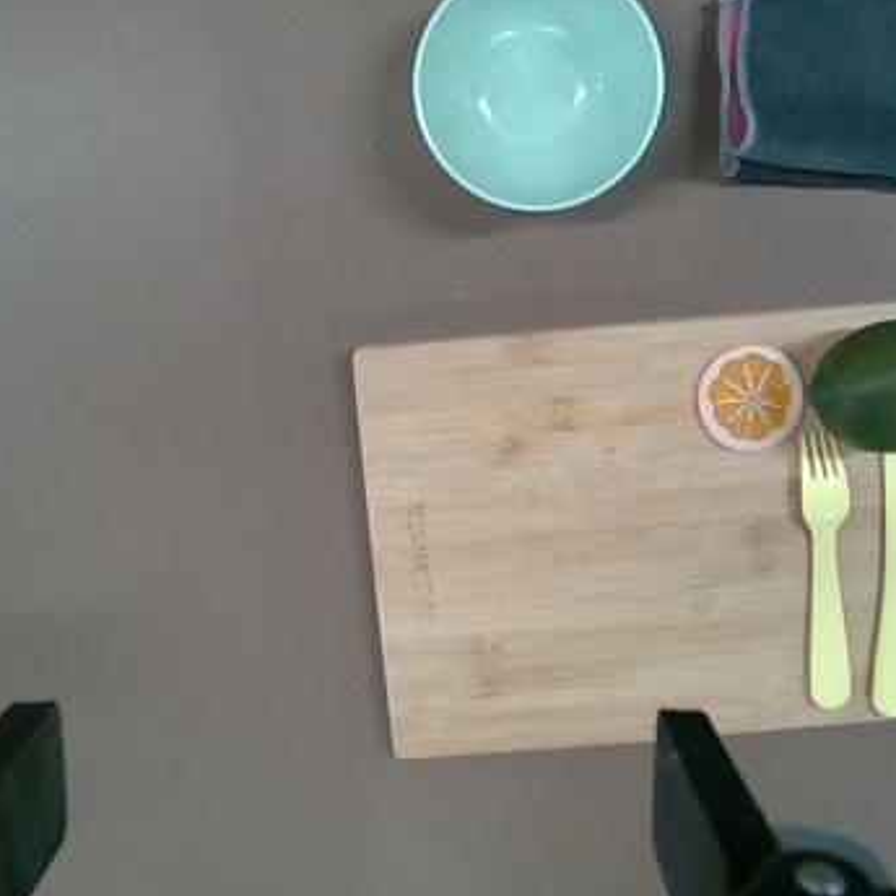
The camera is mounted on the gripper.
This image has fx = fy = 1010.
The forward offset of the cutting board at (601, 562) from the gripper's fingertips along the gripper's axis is 38.4 cm.
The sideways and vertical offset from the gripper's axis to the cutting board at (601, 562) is 10.6 cm right and 9.3 cm down.
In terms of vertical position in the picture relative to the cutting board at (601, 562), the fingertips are further down.
